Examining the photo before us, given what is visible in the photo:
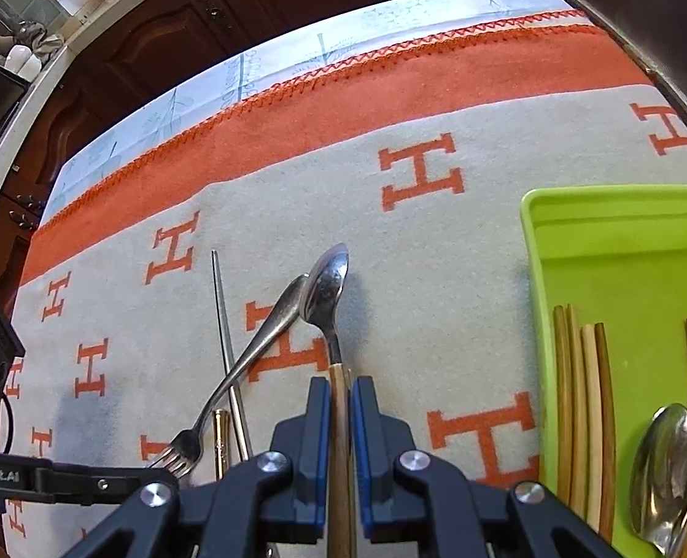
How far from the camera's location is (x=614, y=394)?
0.122m

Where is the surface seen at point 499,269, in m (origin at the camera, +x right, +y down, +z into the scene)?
(0.072, -0.005, 0.164)

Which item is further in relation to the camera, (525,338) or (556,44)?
(556,44)

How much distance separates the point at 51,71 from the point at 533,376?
2.874 feet

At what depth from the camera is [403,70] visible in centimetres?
23.9

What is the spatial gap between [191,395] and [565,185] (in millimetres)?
234

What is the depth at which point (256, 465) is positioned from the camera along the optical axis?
76mm

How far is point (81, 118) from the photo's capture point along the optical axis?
59.5cm

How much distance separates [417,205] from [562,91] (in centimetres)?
13.1

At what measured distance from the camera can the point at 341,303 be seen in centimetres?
18.4

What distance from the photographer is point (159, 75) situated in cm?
68.6

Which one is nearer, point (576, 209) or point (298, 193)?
point (576, 209)

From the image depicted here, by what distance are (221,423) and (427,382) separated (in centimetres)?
10.5

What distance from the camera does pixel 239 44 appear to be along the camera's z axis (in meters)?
0.668

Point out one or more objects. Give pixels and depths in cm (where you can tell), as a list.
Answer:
- H-patterned blanket (461,125): 20.2 cm
- spoon (667,457)
- green utensil tray (615,229): 12.9 cm
- gold-handled utensil (222,432): 17.4 cm

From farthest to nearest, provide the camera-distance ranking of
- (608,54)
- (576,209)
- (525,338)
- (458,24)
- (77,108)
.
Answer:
(77,108) > (458,24) > (608,54) > (525,338) > (576,209)

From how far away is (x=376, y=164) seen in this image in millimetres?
211

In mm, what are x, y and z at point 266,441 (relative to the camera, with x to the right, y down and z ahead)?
(-38, 79, 168)
